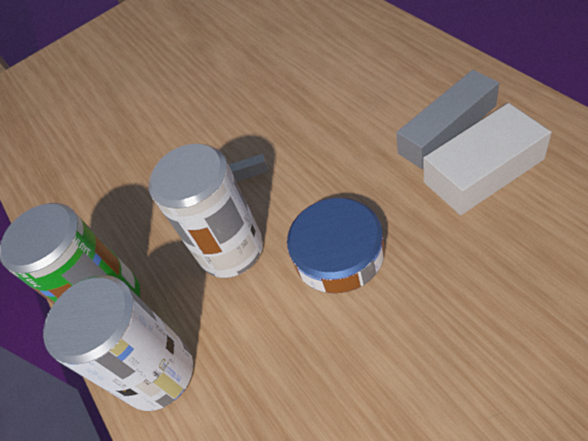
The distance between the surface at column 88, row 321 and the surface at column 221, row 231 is 0.128 m.
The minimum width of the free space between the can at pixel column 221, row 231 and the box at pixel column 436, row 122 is 0.163 m.
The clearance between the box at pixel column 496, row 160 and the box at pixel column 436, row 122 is 0.013 m.
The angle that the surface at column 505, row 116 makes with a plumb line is 90°.
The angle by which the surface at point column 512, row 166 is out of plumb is 0°.
